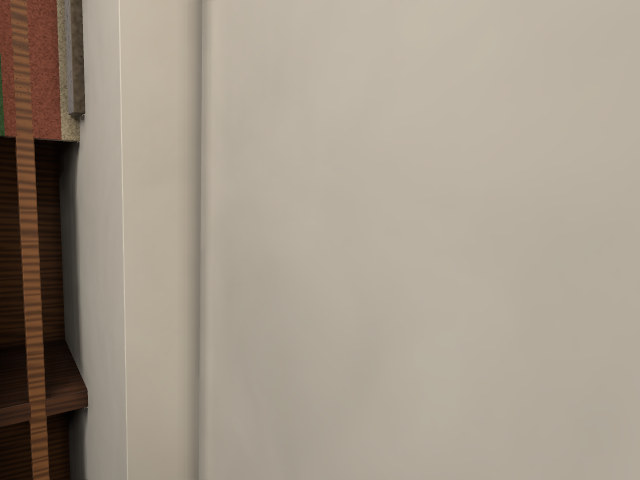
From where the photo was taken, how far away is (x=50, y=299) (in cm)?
127.6

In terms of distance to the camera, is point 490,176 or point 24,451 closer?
point 490,176

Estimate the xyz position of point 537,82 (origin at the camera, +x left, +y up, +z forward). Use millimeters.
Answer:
(-135, 98, 291)

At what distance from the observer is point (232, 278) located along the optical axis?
67.0 centimetres

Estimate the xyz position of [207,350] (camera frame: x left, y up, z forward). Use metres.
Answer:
(0.184, -0.181, 0.763)

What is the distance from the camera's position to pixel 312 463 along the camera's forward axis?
0.523 meters

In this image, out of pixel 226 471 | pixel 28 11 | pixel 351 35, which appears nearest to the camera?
pixel 351 35

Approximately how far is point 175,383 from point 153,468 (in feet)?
0.479

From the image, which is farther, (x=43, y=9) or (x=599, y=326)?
(x=43, y=9)

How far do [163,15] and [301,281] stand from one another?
455 millimetres

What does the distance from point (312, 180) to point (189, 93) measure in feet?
1.103

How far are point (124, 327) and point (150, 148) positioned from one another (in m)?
0.275

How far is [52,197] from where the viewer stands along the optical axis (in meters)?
1.242

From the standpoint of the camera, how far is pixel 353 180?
1.443 feet

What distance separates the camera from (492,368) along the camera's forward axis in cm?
32.7

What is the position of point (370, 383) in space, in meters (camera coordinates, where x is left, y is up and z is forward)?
(-0.047, -0.134, 0.435)

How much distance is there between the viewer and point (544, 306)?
294 mm

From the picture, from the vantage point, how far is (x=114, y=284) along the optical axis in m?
0.755

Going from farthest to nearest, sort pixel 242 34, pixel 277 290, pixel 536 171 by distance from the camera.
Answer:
pixel 242 34 > pixel 277 290 > pixel 536 171

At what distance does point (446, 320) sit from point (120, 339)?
22.47 inches

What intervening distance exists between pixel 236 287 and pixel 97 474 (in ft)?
2.097

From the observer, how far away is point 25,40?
87.3 cm

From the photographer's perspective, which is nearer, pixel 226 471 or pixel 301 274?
pixel 301 274
